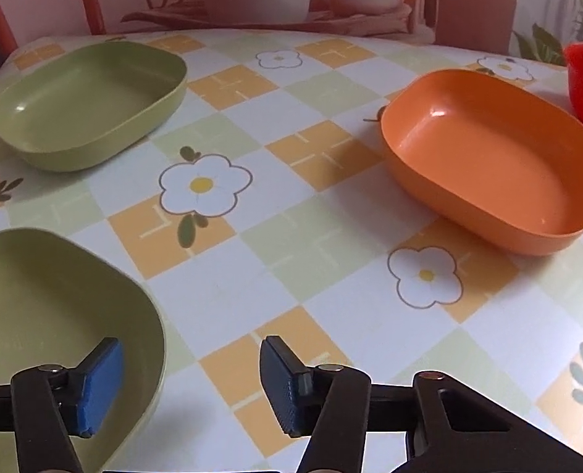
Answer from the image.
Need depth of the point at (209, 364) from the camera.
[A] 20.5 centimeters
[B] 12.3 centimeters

[A] 20.5 centimeters

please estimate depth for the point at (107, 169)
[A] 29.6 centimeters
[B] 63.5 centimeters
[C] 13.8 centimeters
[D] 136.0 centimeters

[A] 29.6 centimeters

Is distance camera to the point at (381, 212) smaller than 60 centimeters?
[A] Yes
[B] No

[A] Yes

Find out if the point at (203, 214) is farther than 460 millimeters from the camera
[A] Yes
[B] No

[B] No

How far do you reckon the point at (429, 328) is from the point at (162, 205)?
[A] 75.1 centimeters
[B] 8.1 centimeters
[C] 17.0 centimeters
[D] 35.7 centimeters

[C] 17.0 centimeters

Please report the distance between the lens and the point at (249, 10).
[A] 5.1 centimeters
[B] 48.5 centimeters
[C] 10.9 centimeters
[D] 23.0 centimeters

[B] 48.5 centimeters

